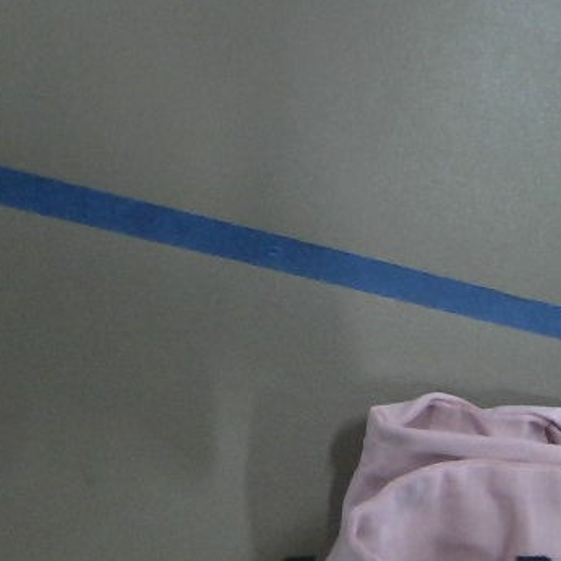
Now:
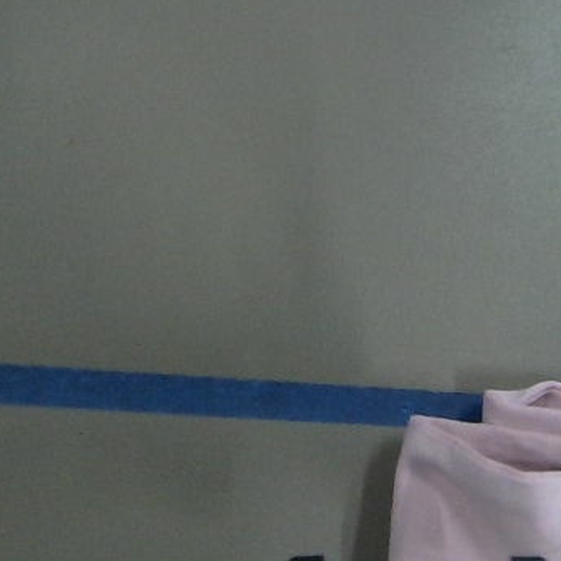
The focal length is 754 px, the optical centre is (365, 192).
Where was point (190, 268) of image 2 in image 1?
[84, 84]
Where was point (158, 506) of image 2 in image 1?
[10, 301]
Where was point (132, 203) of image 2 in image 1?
[36, 11]
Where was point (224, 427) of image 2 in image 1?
[91, 239]
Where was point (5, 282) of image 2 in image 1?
out of view
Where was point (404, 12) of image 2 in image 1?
out of view
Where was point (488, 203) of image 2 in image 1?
[390, 82]
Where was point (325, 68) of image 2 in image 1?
out of view
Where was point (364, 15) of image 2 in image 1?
out of view
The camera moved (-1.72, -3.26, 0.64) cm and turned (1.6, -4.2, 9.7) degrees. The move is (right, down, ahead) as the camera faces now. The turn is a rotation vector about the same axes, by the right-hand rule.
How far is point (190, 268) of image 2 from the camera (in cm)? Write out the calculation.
Match in image 1: (84, 84)
Lens distortion: small
With the camera's turn undone = (84, 84) rotated by (-1.6, 4.2, -9.7) degrees = (134, 151)
Parallax in y = 151 - 268 = -117 px
Pixels from centre = 151 - 192 = -41 px
Depth = (focal length × move down - pixels from centre × move ahead) / parallax = (754 × (-3.26) - (-41) × 0.64) / (-117) = (-2458.04 - (-26.24)) / (-117) = -2431.8 / (-117) = 20.8 cm
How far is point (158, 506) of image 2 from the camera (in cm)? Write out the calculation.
Match in image 1: (10, 301)
Lens distortion: small
With the camera's turn undone = (10, 301) rotated by (-1.6, 4.2, -9.7) degrees = (98, 371)
Parallax in y = 371 - 506 = -135 px
Pixels from centre = 371 - 192 = 179 px
Depth = (focal length × move down - pixels from centre × move ahead) / parallax = (754 × (-3.26) - 179 × 0.64) / (-135) = (-2458.04 - 114.56) / (-135) = -2572.6 / (-135) = 19.1 cm
